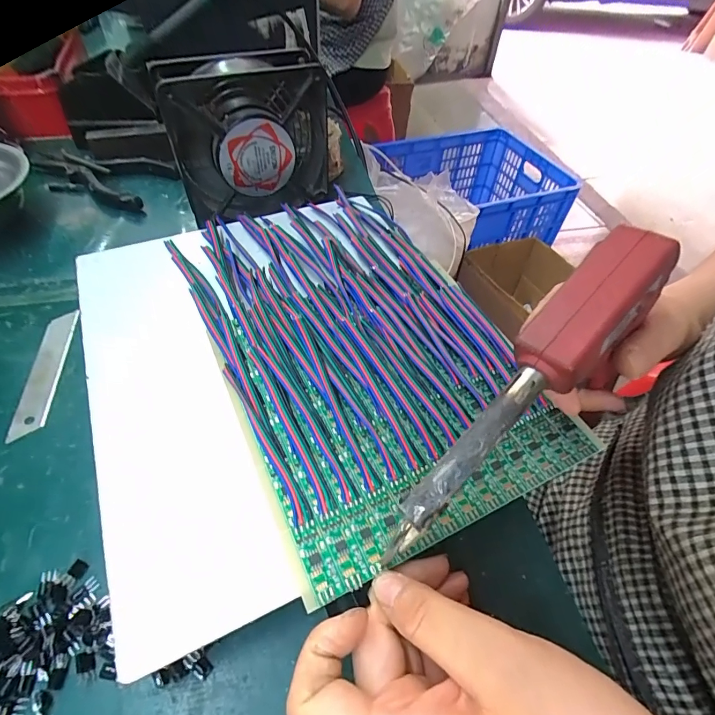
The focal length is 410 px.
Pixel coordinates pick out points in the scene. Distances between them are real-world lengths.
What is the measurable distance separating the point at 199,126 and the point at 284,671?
330mm

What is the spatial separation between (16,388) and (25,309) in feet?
0.24

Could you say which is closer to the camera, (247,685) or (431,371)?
(247,685)

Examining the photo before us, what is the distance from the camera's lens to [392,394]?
0.22 m

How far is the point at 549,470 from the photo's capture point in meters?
0.20

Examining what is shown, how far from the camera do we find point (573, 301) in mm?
172

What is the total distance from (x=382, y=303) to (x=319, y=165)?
0.587 feet

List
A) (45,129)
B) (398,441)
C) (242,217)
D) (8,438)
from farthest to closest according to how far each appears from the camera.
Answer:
(45,129) → (242,217) → (8,438) → (398,441)

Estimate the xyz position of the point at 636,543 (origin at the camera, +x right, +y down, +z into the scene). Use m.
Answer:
(0.165, 0.110, 0.241)

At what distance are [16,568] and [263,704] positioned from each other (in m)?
0.13

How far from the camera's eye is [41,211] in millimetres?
363

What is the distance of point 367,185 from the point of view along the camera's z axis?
1.380 ft

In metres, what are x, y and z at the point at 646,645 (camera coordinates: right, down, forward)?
(0.153, 0.153, 0.216)

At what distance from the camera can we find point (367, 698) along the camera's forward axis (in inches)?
5.23

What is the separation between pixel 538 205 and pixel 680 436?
1.13 m

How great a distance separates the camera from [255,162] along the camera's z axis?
32.2 centimetres

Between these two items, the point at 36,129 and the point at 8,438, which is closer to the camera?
the point at 8,438

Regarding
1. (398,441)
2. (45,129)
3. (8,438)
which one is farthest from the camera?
(45,129)

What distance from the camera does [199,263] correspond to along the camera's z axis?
282 mm

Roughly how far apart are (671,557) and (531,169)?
144.1 cm

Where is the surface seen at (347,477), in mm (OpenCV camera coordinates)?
(-5, 57, 195)

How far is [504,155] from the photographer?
141.1 cm

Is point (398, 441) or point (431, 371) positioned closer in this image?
point (398, 441)
